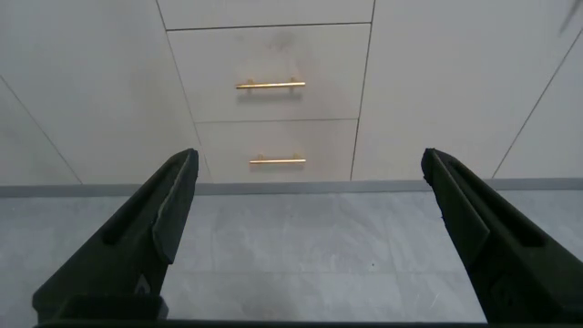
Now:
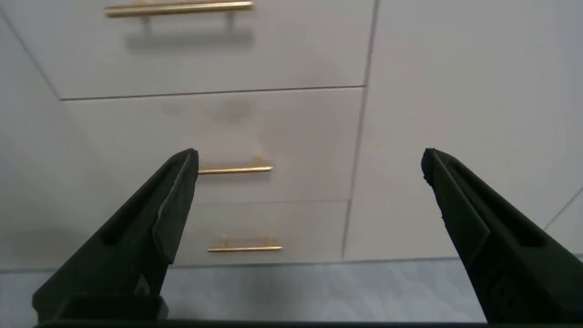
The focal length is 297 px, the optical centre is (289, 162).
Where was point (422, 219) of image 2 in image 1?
[412, 140]
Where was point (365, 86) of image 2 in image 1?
[371, 22]
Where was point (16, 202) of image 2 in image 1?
[112, 120]
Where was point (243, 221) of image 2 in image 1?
[277, 139]
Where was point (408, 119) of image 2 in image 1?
[398, 48]
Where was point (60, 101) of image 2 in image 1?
[168, 31]
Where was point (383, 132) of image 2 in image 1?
[381, 58]
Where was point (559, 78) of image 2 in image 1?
[498, 16]
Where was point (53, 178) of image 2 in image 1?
[145, 96]
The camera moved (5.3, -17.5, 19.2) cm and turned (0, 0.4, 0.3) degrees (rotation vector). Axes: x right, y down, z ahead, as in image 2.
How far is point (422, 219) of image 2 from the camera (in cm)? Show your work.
Match in image 1: (412, 140)
Lens distortion: small
Without the rotation = (412, 140) rotated by (0, -0.4, -0.3) degrees = (409, 139)
Disparity in y = 139 - 219 = -80 px
Pixels from centre = 139 - 162 = -23 px
Depth = (focal length * move down - pixels from centre * move ahead) / disparity = (297 * (-17.5) - (-23) * 19.2) / (-80) = (-5197.5 - (-441.6)) / (-80) = -4755.9 / (-80) = 59.4 cm
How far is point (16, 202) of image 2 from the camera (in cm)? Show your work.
Match in image 1: (112, 120)
Lens distortion: small
Without the rotation = (112, 120) rotated by (0, -0.4, -0.3) degrees = (109, 121)
Disparity in x = 109 - 16 = 93 px
Pixels from centre = 109 - 289 = -180 px
Depth = (focal length * move right - pixels from centre * move ahead) / disparity = (297 * 5.3 - (-180) * 19.2) / 93 = (1574.1 - (-3456)) / 93 = 5030.1 / 93 = 54.1 cm
